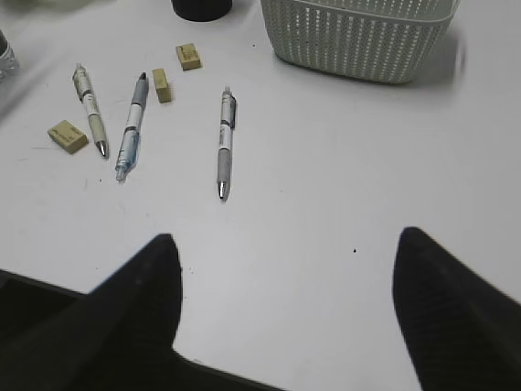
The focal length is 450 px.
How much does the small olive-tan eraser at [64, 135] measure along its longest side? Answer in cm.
That's around 3 centimeters.
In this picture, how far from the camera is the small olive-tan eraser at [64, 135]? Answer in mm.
Roughly 432 millimeters.
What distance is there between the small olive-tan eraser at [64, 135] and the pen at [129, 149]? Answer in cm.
Just about 6 centimeters.
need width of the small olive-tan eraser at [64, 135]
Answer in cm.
Roughly 2 centimeters.
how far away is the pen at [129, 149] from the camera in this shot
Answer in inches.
17 inches from the camera.
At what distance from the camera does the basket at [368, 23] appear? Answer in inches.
The basket at [368, 23] sits about 17 inches away.
